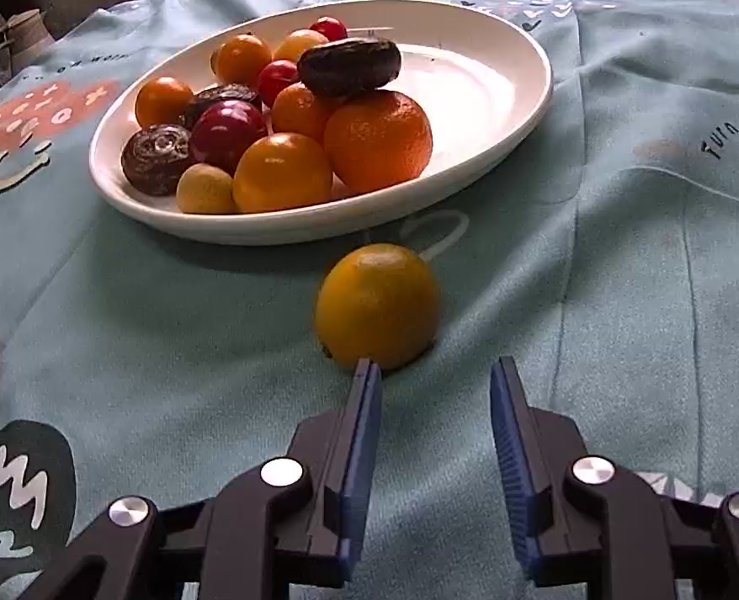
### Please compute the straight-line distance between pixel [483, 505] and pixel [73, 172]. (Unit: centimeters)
about 29.9 cm

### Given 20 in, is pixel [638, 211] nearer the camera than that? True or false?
true

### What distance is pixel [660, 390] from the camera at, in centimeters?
about 13.7 cm

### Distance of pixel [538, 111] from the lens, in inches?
about 8.1 in

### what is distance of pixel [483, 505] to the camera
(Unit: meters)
about 0.131 m

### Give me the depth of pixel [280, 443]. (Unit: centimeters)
about 15.8 cm

